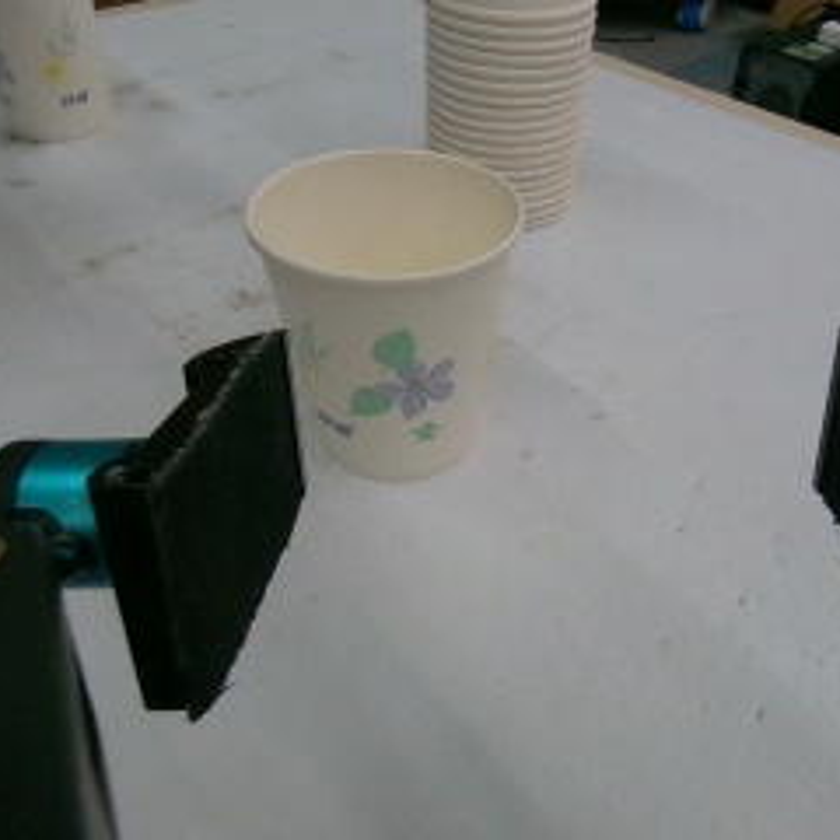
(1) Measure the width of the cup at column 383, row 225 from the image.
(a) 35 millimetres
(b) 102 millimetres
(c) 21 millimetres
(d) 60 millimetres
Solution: d
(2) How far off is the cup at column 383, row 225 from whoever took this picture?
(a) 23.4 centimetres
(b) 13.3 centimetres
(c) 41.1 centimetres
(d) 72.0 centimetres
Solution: a
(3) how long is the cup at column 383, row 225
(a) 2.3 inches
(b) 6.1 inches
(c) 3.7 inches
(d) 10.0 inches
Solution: c
